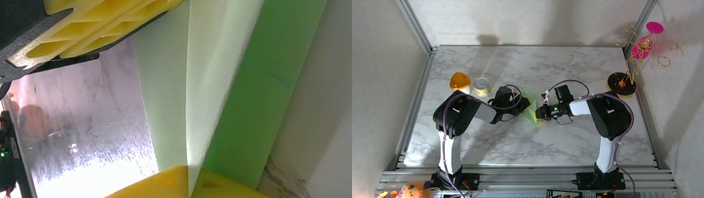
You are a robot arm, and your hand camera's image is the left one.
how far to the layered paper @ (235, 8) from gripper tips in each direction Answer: 1.1cm right, 5.3cm up and 0.5cm forward to reach the layered paper @ (235, 8).
